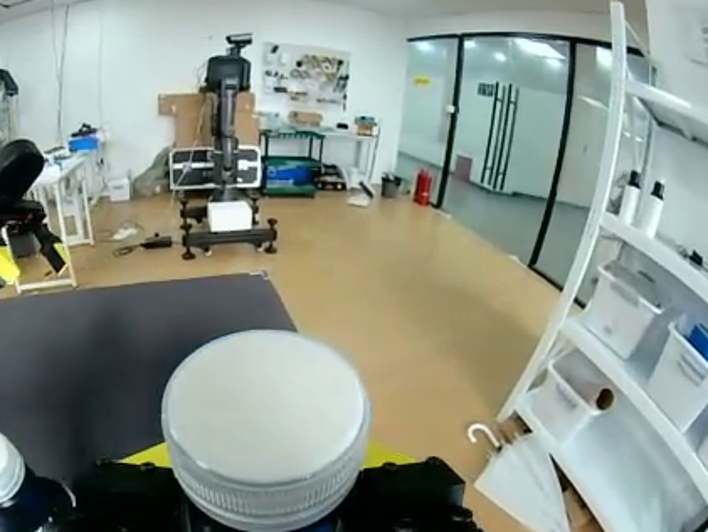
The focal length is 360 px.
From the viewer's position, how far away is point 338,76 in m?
4.084

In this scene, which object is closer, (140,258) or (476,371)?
(476,371)

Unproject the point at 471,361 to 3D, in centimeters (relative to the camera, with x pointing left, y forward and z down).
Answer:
(-66.2, 183.7, 49.7)

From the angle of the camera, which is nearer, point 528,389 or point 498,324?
point 528,389

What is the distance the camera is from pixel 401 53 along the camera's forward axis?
13.885ft

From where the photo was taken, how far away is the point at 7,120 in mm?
2281

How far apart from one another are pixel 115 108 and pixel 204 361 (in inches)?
170.35

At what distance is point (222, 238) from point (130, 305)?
1875mm

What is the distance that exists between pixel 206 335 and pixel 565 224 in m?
3.238

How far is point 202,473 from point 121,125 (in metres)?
4.331

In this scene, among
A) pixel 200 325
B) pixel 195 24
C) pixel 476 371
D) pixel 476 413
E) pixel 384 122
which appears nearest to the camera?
pixel 200 325

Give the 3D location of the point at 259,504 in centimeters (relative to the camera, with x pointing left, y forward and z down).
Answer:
(1.6, 5.5, 4.5)

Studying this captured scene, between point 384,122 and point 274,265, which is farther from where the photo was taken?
point 384,122

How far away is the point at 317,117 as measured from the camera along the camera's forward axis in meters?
4.166

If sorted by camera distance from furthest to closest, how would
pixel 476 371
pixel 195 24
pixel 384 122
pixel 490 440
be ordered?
pixel 384 122, pixel 195 24, pixel 476 371, pixel 490 440

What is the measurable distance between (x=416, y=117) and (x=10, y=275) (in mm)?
4825

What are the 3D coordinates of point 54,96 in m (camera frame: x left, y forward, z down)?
(3.162, 2.600, -2.091)

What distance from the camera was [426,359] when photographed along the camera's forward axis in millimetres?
1794

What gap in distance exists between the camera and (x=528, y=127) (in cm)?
300.6

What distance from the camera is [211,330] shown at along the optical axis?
1.691 feet

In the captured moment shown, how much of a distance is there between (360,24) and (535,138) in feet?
8.476

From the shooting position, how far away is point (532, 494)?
1000mm

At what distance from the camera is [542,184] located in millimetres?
2993
